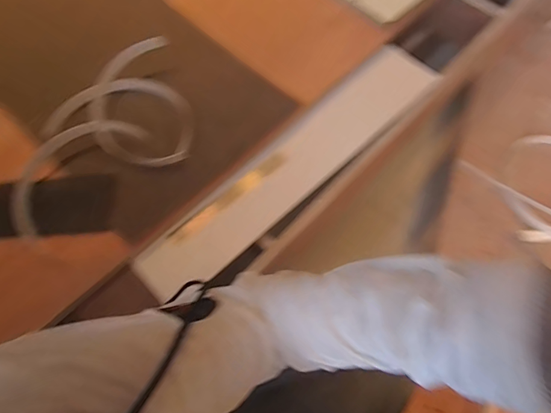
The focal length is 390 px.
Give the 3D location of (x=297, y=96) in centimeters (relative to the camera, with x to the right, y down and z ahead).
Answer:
(4.4, -21.6, 77.0)

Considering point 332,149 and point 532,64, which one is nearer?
point 332,149

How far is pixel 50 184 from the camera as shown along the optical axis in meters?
0.643

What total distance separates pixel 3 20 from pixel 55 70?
18.5 cm

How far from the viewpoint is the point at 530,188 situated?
0.781 m

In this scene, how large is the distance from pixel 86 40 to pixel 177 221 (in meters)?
0.905

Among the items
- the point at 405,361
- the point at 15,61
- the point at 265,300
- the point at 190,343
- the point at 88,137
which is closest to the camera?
the point at 405,361

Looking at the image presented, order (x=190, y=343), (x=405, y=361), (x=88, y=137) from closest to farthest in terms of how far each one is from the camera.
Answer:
(x=405, y=361) < (x=190, y=343) < (x=88, y=137)

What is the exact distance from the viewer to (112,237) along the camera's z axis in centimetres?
61.1

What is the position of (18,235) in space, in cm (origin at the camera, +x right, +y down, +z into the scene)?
(-37.8, 4.2, 61.4)

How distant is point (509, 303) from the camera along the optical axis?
182 millimetres

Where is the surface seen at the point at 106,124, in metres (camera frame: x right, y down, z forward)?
(-0.273, -0.133, 0.666)

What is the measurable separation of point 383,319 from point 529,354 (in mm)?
89

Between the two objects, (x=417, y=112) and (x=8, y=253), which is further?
(x=417, y=112)

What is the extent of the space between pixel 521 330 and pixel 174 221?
54.0 centimetres

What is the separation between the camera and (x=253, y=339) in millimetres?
307

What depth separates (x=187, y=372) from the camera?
0.261 meters

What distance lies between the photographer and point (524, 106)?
897 mm

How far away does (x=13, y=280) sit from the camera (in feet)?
1.906

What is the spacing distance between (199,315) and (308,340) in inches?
3.36

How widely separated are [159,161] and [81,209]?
0.135 m

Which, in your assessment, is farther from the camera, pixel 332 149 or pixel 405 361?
pixel 332 149

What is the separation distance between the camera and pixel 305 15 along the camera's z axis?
0.801 m
